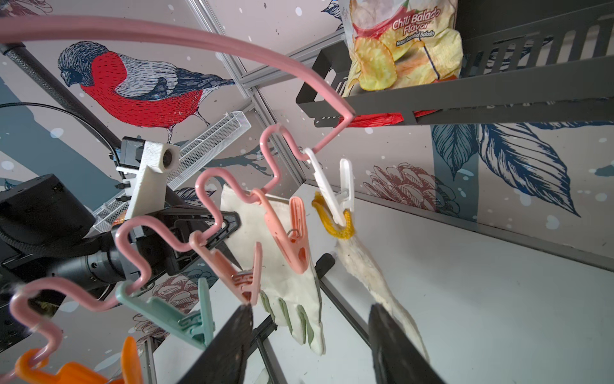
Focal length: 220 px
Between the spot at column 484, row 343 and the spot at column 156, row 149, the lens is nearest to the spot at column 156, row 149.
Of the leather glove @ column 292, row 289 and the spot at column 331, row 293, the one sitting further away is the spot at column 331, row 293.
Of the pair the spot at column 114, row 118 and the spot at column 283, row 295, the one farther out is the spot at column 114, row 118.
The depth of the spot at column 334, row 283 is 53.3 centimeters.
The straight-line distance between the leather glove @ column 292, row 289 and the spot at column 114, row 118 is 63.2 centimeters.
The photo places the spot at column 192, row 224 at a depth of 24.4 centimeters.
The distance separating the spot at column 156, row 149 and the spot at column 484, row 343 is roughly 53.2 centimeters.
